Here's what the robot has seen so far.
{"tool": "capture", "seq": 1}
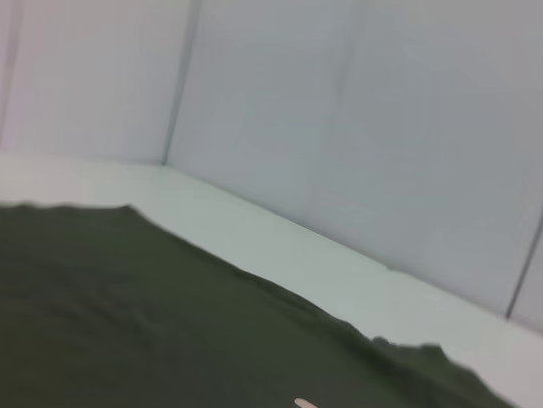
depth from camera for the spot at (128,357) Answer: 0.455 m.
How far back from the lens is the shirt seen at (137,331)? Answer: Its depth is about 0.503 m.
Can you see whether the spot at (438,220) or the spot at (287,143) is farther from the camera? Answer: It's the spot at (287,143).
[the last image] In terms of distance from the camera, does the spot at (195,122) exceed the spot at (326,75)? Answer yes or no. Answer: Yes
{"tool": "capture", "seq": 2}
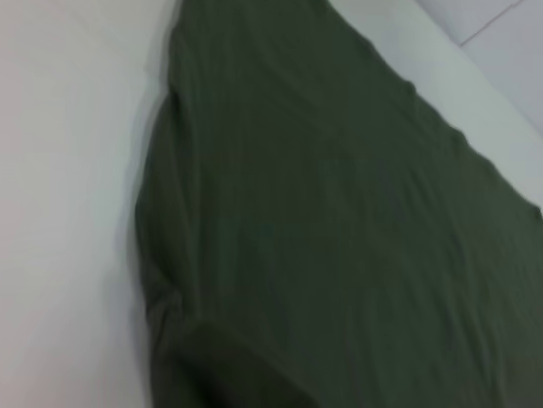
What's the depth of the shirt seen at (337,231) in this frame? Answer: Its depth is about 0.353 m.
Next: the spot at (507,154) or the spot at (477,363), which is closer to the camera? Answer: The spot at (477,363) sits closer.
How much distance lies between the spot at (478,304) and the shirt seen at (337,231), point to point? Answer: 0.161 m
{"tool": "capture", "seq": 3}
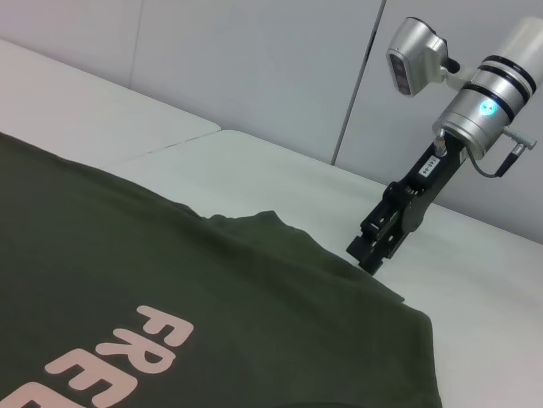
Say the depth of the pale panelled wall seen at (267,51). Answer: The pale panelled wall seen at (267,51) sits about 0.909 m away.
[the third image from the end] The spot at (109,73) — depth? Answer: 1.119 m from the camera.
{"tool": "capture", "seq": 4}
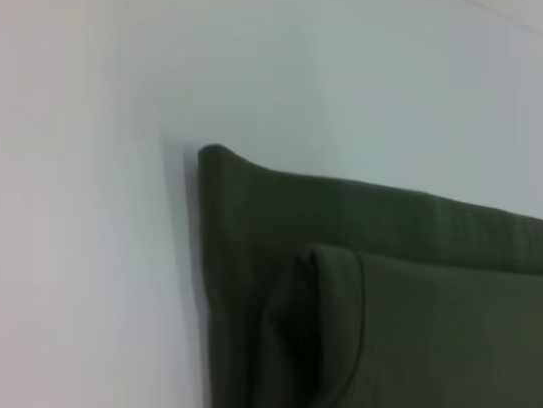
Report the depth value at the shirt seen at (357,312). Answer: I'd estimate 0.252 m.
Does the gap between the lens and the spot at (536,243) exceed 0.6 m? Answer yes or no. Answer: No
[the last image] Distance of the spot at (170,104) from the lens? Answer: 0.248 m from the camera.
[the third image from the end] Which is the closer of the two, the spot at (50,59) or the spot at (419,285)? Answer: The spot at (50,59) is nearer.
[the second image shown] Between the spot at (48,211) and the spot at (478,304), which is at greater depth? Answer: That's the spot at (478,304).
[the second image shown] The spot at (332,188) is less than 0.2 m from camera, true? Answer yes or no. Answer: No
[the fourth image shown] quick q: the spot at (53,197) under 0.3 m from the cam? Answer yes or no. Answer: Yes
